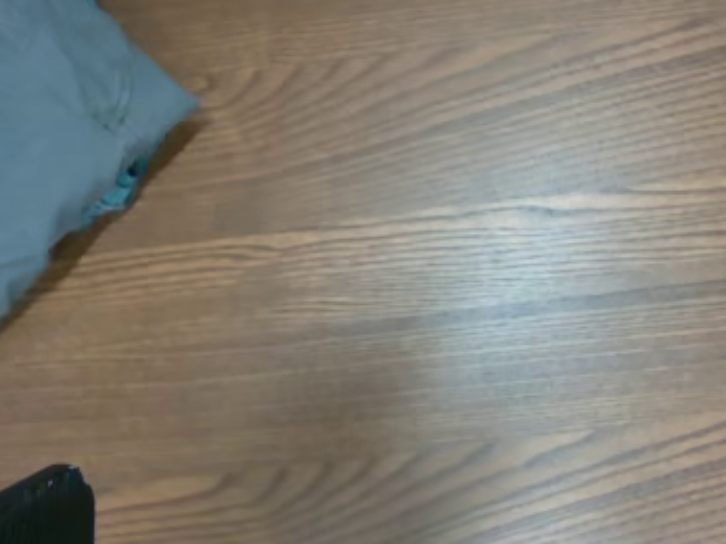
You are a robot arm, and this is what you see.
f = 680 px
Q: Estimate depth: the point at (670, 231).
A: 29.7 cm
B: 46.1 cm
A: B: 46.1 cm
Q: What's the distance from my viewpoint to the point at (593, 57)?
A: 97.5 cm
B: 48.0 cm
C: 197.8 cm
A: B: 48.0 cm
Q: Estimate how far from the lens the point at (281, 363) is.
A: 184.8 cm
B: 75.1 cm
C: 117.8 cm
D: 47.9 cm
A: D: 47.9 cm
